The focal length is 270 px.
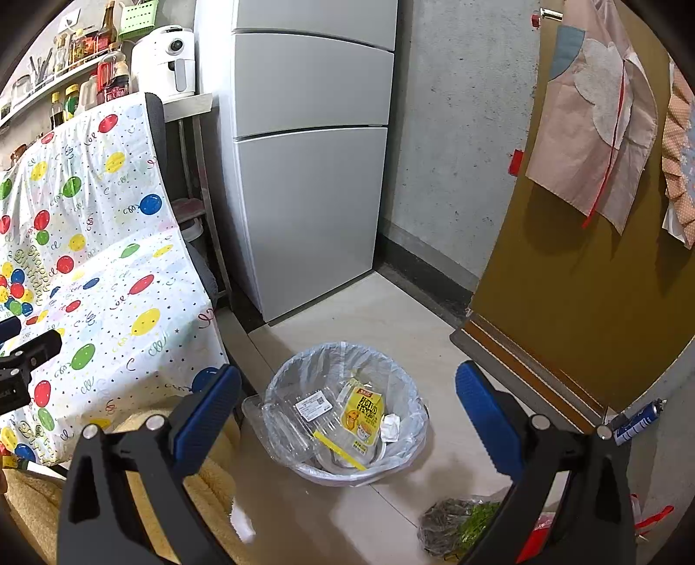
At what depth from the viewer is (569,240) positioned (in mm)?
494

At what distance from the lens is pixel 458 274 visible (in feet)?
2.97

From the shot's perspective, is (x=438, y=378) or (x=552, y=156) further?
(x=438, y=378)

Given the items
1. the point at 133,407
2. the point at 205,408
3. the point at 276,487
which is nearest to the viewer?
the point at 205,408

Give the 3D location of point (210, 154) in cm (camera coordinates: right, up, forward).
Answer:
(-40.1, 40.6, 63.4)

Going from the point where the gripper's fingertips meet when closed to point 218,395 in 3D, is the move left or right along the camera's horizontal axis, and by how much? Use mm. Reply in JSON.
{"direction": "left", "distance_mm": 48}

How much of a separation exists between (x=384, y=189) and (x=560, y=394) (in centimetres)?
102.6

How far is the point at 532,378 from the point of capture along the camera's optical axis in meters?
0.73

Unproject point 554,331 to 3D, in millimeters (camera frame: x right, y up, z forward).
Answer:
(631, -118, 629)

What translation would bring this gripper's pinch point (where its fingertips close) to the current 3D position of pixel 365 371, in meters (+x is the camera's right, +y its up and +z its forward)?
(0.036, -0.126, 0.405)

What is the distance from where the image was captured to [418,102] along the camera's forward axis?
694 mm

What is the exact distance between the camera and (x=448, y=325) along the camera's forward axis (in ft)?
3.06

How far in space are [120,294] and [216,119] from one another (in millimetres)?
499

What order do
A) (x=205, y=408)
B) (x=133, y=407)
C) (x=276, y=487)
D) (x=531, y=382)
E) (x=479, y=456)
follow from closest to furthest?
(x=205, y=408) < (x=133, y=407) < (x=276, y=487) < (x=479, y=456) < (x=531, y=382)

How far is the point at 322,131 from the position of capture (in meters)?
0.60

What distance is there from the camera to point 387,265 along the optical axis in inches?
44.86

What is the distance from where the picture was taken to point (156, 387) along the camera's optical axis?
26.1 centimetres

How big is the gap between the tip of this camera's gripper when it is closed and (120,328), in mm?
337

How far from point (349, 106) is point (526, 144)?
1.577 feet

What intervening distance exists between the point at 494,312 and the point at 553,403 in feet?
1.33

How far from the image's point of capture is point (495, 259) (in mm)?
706

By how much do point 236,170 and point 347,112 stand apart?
34.0cm

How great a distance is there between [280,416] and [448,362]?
0.60 metres

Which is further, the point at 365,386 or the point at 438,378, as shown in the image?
the point at 438,378

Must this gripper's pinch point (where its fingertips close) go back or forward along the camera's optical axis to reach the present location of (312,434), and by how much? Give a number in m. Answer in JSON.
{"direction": "forward", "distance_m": 0.261}

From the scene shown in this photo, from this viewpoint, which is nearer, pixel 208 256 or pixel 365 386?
pixel 365 386

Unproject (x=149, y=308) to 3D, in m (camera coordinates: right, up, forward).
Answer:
(-0.270, -0.022, 0.292)
